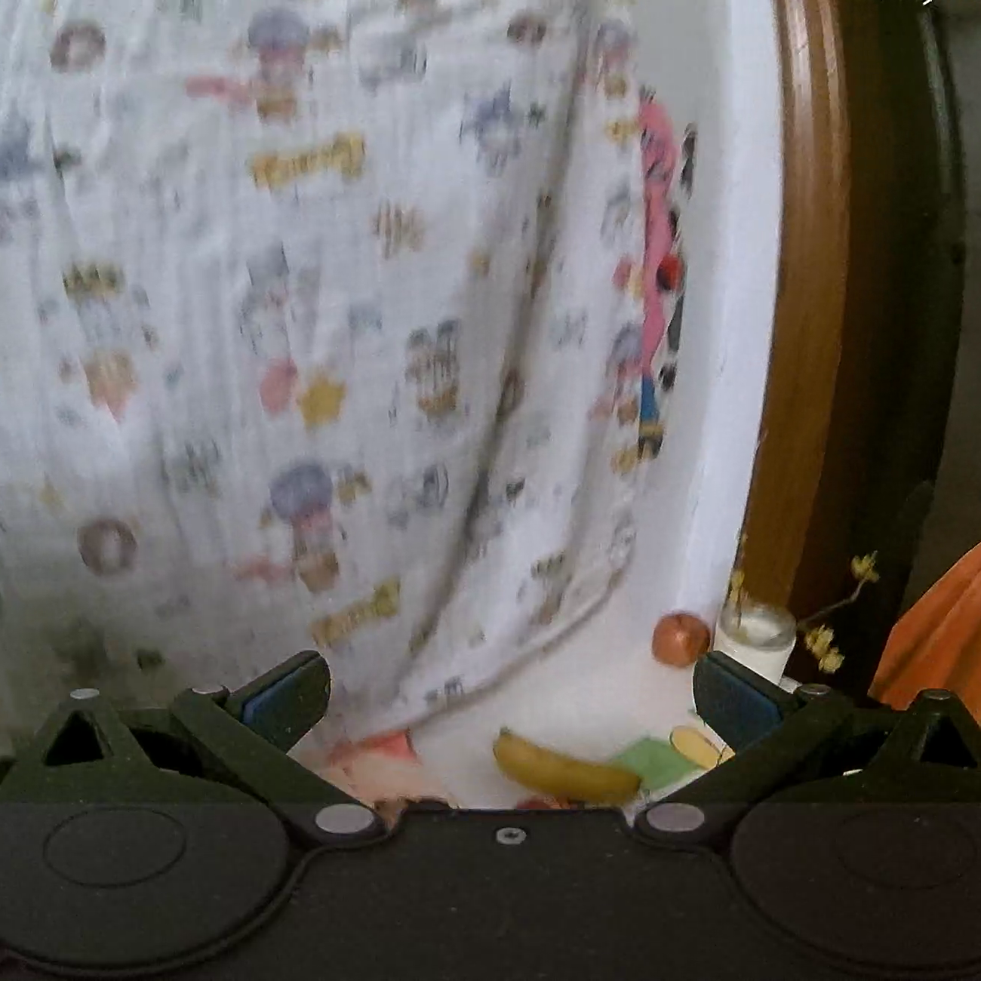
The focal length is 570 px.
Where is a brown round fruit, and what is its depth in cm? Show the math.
Pixel: (683, 635)
Opposite edges: (672, 666), (690, 614)
Size in the image = sqrt((690 - 672)^2 + (666 - 614)^2) = 55 px
Physical size: about 6.3 cm
Distance from the camera = focal length * physical size / size in the image = 570 * 6.3 / 55 = 65.3 cm
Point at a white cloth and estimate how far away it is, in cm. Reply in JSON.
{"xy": [272, 332], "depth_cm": 28.4}
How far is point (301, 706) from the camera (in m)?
0.107
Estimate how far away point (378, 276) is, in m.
0.309
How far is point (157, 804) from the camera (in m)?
0.051
